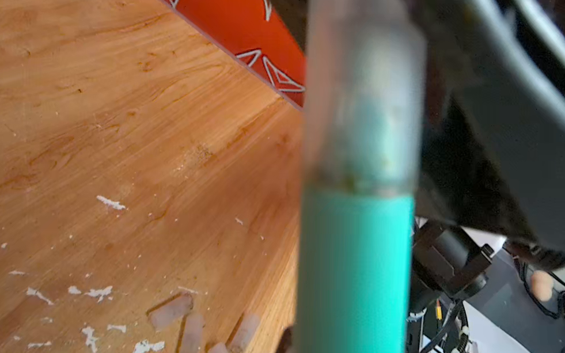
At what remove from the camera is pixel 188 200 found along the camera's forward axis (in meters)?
0.473

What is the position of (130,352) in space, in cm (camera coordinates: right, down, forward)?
(-12.1, 13.1, 35.2)

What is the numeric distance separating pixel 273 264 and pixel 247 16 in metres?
0.493

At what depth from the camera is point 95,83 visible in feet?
1.705

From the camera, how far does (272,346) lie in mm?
411

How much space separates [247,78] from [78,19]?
0.268m

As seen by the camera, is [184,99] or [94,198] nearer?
[94,198]

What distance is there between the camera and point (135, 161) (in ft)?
1.552

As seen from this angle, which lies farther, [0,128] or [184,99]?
[184,99]

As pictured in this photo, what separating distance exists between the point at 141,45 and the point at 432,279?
52.2cm

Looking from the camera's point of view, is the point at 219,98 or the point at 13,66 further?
the point at 219,98

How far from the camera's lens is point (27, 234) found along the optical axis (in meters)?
0.372

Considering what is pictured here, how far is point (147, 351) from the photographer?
358mm

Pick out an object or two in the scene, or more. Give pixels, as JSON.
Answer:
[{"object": "green pen", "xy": [349, 331]}]

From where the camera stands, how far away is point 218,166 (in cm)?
53.0

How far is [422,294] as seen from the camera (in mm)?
476

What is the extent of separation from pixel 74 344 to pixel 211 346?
0.359 ft

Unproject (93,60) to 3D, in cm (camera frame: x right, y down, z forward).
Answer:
(-25.3, -15.0, 54.5)
